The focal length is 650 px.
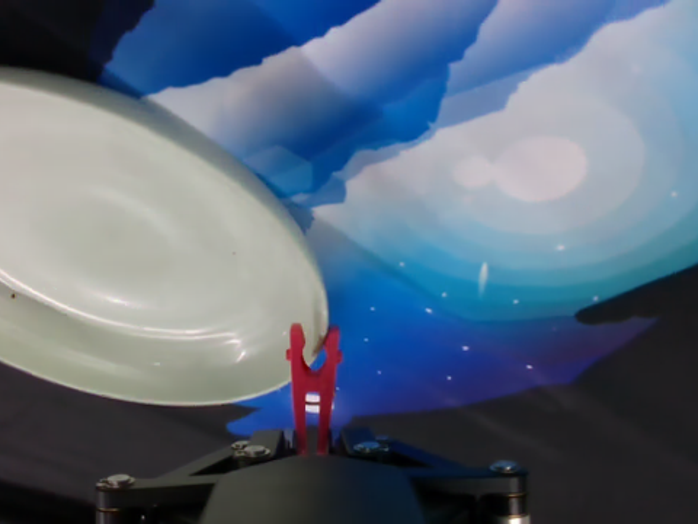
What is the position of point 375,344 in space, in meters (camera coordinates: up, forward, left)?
(-0.040, 0.323, -0.013)

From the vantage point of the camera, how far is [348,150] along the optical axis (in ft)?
0.74

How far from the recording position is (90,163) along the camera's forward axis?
228 mm

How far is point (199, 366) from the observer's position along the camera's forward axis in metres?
0.33

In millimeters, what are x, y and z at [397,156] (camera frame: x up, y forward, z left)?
(36, 226, -17)

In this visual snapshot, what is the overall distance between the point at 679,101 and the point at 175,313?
21.8cm

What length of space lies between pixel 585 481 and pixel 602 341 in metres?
0.16

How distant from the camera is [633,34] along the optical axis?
0.18 m

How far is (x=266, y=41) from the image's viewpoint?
0.646 feet

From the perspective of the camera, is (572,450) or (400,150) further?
(572,450)

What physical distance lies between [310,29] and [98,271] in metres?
0.15

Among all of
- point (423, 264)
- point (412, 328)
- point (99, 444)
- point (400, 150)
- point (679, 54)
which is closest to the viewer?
point (679, 54)

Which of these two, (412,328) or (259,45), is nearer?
(259,45)

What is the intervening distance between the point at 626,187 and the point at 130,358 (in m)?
0.24

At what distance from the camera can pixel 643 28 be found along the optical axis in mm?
181

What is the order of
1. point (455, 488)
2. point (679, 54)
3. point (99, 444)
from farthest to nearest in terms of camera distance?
point (99, 444), point (679, 54), point (455, 488)

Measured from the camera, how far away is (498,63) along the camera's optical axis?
0.19 m

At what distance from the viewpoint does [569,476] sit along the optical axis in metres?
0.41

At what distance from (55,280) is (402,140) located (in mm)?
169

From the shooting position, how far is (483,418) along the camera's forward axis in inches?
14.52

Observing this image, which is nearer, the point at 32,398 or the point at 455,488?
the point at 455,488

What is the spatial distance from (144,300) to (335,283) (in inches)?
3.46

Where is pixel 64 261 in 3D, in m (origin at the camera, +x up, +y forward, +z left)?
(0.000, 0.276, 0.121)
